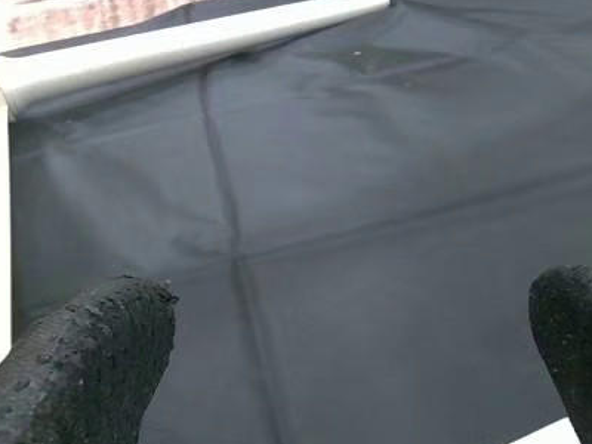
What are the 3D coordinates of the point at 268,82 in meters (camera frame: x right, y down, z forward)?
(-0.020, -0.105, 0.457)

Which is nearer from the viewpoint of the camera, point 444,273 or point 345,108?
point 444,273

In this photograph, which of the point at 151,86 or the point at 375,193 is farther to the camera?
the point at 151,86

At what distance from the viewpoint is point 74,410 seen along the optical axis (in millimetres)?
67

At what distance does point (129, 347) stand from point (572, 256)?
0.754 ft

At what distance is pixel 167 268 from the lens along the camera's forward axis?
295 millimetres

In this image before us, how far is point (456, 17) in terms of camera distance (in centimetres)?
51.0

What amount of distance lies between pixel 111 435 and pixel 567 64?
0.43m

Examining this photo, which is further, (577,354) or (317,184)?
(317,184)

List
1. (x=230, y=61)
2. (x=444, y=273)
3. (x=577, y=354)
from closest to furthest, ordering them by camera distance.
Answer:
(x=577, y=354), (x=444, y=273), (x=230, y=61)

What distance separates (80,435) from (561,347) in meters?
0.07

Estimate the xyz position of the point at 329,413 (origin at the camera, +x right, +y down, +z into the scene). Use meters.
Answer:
(0.012, 0.068, 0.213)

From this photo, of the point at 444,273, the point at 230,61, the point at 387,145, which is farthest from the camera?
the point at 230,61

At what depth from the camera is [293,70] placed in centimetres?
46.6

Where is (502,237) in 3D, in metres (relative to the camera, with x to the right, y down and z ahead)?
(0.098, 0.007, 0.283)

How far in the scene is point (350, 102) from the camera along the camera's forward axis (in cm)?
41.7

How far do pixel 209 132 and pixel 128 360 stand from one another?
13.24 inches

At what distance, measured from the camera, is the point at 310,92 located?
0.44 metres

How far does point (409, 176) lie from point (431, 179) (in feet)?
0.04

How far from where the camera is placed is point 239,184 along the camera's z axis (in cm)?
35.3

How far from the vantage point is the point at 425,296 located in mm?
257

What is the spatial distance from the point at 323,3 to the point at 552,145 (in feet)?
0.83

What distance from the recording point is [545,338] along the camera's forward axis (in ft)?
0.32
